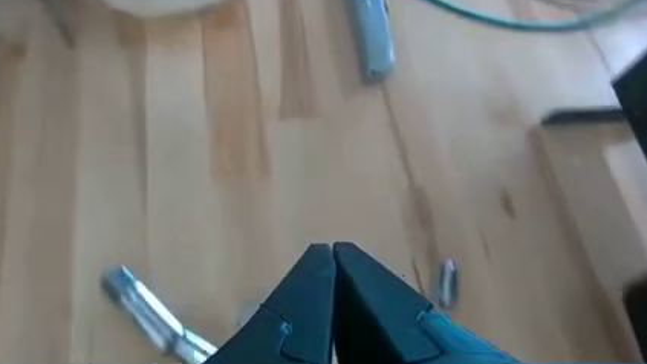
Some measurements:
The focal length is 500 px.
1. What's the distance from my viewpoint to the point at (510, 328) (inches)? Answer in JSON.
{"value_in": 13.2}
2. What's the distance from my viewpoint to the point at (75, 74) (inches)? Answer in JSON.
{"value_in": 14.5}
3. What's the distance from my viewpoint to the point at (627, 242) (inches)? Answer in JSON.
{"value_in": 14.9}
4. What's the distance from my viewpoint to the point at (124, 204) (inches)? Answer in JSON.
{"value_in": 13.0}
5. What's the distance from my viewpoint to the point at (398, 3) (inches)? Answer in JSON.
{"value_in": 17.7}
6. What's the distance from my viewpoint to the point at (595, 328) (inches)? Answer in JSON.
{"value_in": 13.5}
